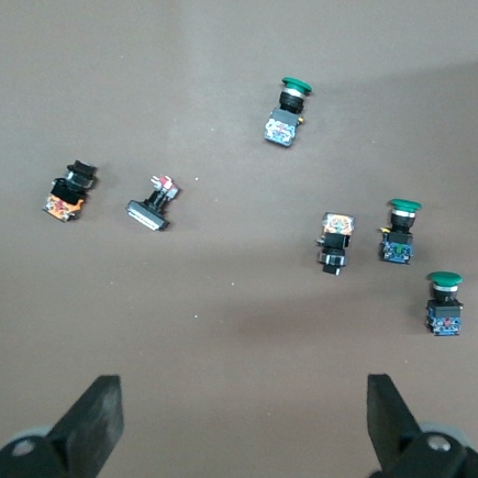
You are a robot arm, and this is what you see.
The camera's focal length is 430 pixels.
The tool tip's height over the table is 399 millimeters.
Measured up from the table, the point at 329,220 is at 19 millimeters.
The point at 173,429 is 0 millimeters above the table.
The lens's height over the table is 554 millimeters.
